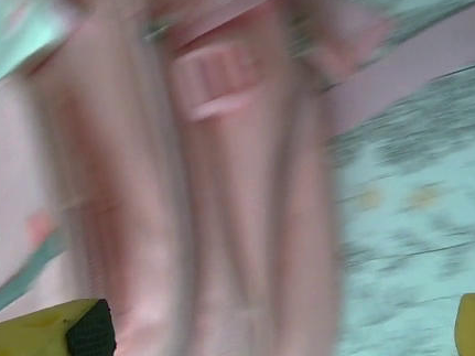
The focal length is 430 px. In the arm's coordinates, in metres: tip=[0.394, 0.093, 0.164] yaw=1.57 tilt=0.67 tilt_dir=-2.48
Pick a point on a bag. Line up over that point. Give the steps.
Bag: at (131, 125)
Going straight down, the gripper lands at: (404, 236)
Gap right in the picture ≈ -0.100 m
Gap up in the picture ≈ 0.056 m
Picture right, in the arm's axes = (cos(yaw), sin(yaw)) = (cos(1.57), sin(1.57)) = (0.001, 1.000)
Picture up, in the arm's axes = (-sin(yaw), cos(yaw)) = (-1.000, 0.001)
Move = gap right × picture right + gap up × picture up = -0.100 × (0.001, 1.000) + 0.056 × (-1.000, 0.001) = (-0.056, -0.100) m
New position = tip + move = (0.394, 0.093) + (-0.056, -0.100) = (0.338, -0.007) m
Distance to move = √((-0.056)² + (-0.100)²) = 0.115 m
Lined up before moving (within 0.02 m)? 0.115 ≥ 0.02, so no
